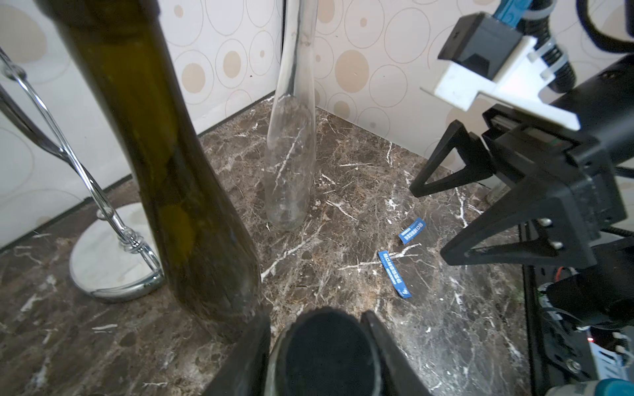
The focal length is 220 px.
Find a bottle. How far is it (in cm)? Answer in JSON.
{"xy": [291, 141], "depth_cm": 27.3}
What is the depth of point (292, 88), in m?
0.235
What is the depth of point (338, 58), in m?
0.635
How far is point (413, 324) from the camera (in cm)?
33.0
